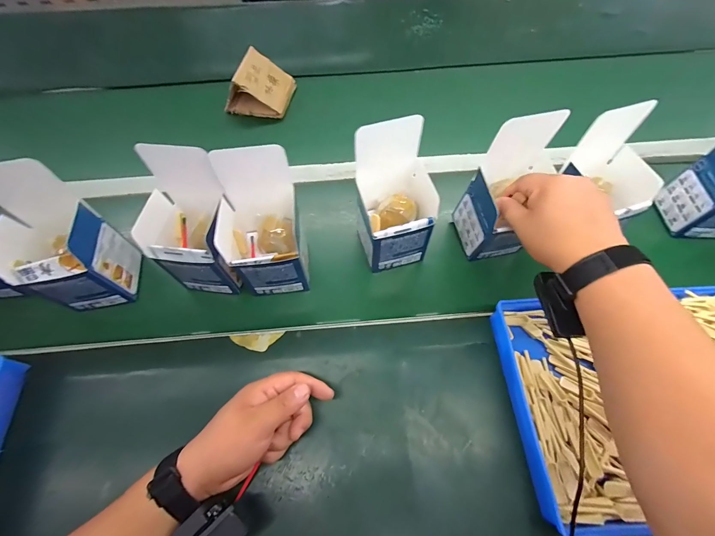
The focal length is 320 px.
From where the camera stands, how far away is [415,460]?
35.7cm

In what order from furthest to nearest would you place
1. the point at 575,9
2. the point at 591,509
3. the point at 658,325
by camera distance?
the point at 575,9, the point at 591,509, the point at 658,325

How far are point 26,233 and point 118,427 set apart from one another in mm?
258

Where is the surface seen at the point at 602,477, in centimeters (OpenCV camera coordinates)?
(24.9, 21.2, 32.2)

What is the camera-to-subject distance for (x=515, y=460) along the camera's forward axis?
13.69 inches

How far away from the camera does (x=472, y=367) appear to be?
1.295 feet

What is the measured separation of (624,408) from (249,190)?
418 mm

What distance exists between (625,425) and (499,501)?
161 millimetres

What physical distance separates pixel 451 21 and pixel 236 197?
0.738m

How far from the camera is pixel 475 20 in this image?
2.518 ft

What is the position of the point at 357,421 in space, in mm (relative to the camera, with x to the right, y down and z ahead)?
(0, 181, 374)

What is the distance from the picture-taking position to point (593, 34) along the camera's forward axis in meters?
0.788

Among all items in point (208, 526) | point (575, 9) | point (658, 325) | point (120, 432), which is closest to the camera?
point (658, 325)

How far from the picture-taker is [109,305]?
43.0 centimetres

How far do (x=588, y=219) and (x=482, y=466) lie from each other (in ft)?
0.911

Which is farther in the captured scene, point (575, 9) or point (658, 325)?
point (575, 9)

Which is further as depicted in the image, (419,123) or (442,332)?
(442,332)

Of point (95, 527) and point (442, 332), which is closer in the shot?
point (95, 527)

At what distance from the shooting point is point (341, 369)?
400mm

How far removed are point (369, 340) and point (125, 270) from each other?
34.4 cm

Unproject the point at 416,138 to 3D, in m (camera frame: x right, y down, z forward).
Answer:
(0.070, -0.153, 0.375)

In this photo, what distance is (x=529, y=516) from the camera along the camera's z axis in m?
0.324

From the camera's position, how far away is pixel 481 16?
0.771 meters
